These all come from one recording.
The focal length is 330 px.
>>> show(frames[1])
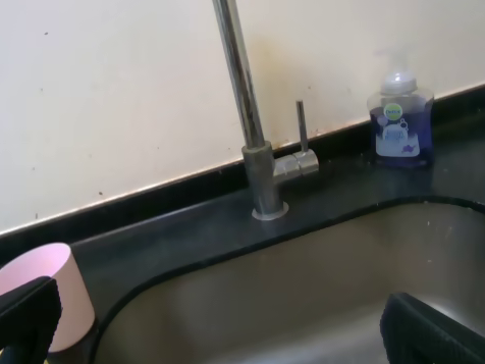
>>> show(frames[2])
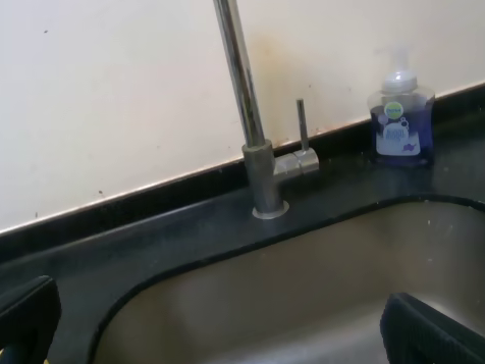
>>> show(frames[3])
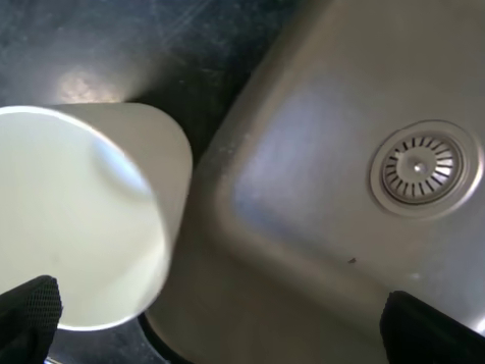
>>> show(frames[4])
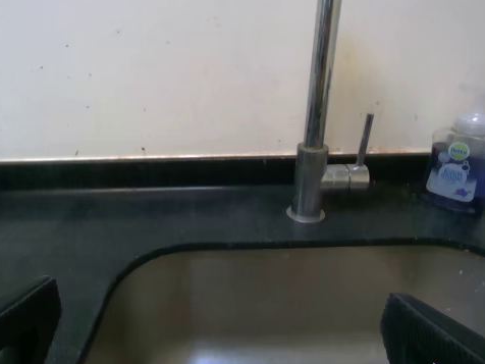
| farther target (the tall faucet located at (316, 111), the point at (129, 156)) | the point at (129, 156) |
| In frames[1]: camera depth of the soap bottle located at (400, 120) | 46.0cm |
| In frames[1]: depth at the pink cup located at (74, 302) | 29.9cm |
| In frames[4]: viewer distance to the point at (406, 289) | 41.6cm |
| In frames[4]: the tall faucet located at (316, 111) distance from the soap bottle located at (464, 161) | 21.9cm |
